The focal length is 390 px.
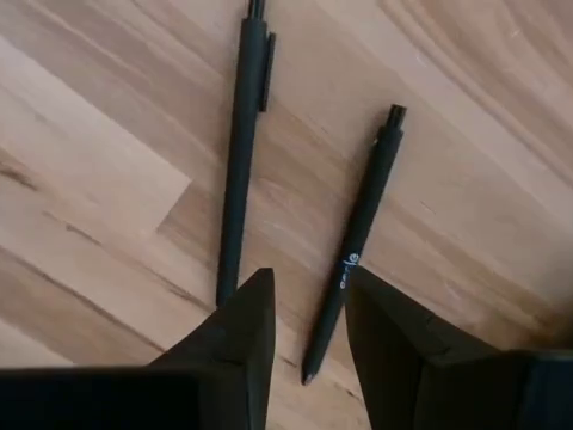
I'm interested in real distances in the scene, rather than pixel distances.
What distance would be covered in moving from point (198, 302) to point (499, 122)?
0.518 feet

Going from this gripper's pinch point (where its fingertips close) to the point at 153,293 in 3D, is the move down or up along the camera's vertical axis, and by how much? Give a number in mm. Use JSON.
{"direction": "down", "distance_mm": 21}

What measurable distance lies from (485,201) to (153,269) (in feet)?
0.51

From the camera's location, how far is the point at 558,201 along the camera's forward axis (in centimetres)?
16.8

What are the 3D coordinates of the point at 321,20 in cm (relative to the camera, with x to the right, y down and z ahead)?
(1.3, -7.5, 14.8)

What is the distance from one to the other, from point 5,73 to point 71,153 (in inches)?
1.64

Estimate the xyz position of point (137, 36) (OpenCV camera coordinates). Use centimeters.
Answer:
(-6.0, -7.2, 15.2)

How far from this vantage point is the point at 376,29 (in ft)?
0.49

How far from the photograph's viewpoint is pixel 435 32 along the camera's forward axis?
0.15 meters

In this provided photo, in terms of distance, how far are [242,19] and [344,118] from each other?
5.5cm

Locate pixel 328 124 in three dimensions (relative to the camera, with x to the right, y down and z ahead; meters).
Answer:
(0.017, -0.037, 0.161)

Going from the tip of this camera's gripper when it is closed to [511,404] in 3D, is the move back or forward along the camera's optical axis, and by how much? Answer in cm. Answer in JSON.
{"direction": "back", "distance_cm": 6.8}

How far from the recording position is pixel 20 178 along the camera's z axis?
17.5 centimetres

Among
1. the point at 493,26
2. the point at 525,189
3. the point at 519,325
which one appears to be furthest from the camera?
the point at 519,325

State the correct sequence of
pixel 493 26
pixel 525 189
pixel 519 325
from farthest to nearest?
pixel 519 325, pixel 525 189, pixel 493 26

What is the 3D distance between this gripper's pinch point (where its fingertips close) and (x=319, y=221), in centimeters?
6.9

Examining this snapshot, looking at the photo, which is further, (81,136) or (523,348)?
(523,348)

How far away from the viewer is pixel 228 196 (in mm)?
169

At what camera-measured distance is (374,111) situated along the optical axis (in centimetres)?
15.9

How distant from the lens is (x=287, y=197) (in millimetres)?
173

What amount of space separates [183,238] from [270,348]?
107mm

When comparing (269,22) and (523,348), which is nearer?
(269,22)

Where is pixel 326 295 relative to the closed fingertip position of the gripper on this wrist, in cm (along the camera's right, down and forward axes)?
(1.3, 2.0, 7.7)

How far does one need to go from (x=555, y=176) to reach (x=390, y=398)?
0.14 m

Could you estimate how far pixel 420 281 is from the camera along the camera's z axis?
0.602 ft

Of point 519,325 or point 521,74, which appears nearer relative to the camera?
point 521,74

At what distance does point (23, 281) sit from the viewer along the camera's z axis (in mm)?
194
